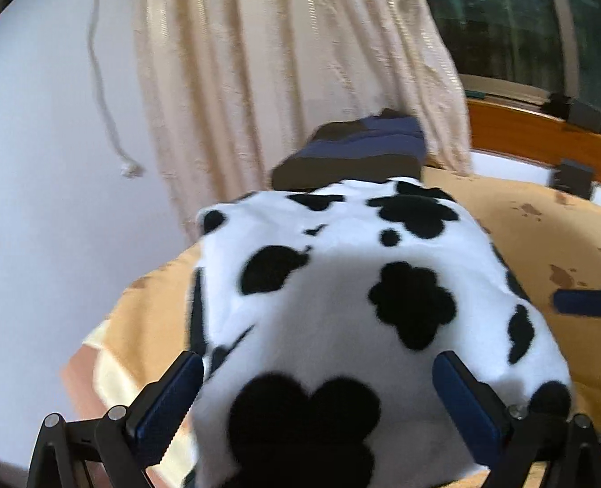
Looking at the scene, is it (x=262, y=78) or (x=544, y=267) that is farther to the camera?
(x=262, y=78)

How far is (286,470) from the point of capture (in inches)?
2.86

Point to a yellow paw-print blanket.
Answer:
[600, 256]

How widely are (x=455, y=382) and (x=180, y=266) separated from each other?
0.340m

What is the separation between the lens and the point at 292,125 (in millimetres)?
634

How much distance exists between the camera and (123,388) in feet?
0.598

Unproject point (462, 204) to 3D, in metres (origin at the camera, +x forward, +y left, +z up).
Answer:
(0.389, -0.262, 0.072)

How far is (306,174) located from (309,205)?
258 mm

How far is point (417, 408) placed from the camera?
95 mm

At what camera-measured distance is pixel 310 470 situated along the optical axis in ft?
0.247

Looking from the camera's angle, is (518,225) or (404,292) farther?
(518,225)

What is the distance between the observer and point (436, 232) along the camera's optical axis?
0.181 m

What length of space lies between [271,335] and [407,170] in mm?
393

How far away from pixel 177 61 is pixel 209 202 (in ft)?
1.598

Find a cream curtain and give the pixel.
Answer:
(279, 82)

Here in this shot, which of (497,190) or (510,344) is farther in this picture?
(497,190)

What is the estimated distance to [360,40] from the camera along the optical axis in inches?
18.30

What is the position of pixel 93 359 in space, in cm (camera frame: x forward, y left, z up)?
(22.0, 23.5, -11.9)

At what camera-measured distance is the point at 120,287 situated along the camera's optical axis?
2.808 ft
